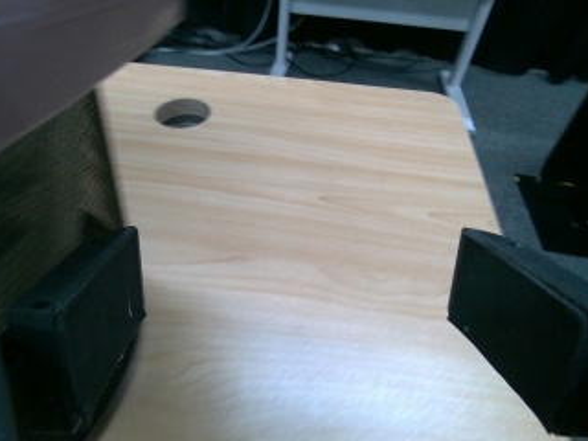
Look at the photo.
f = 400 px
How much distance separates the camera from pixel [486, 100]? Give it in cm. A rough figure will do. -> 168 cm
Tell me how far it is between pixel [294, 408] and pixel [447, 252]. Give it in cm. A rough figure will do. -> 14 cm
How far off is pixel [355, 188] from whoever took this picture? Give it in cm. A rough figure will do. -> 30 cm
